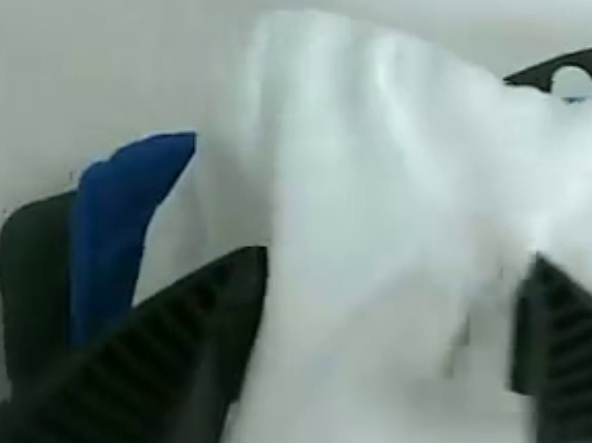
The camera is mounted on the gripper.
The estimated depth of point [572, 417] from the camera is 10.0 centimeters.
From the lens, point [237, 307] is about 12.1 centimeters away.
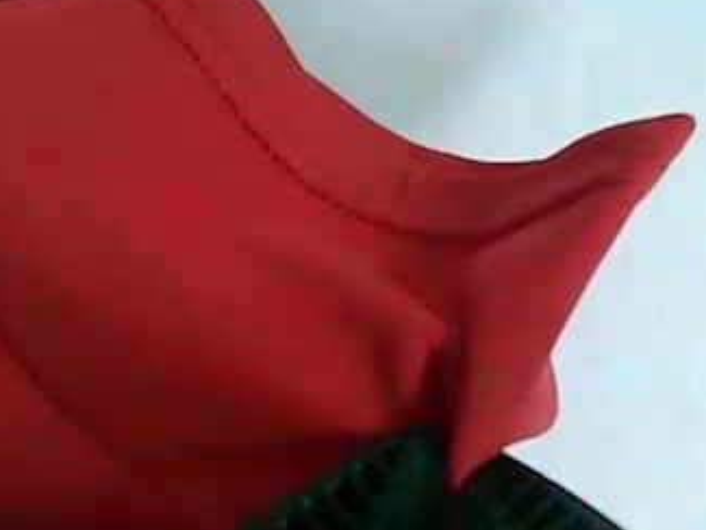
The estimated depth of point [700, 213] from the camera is 18.8 centimeters.
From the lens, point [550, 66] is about 19.0 centimeters away.
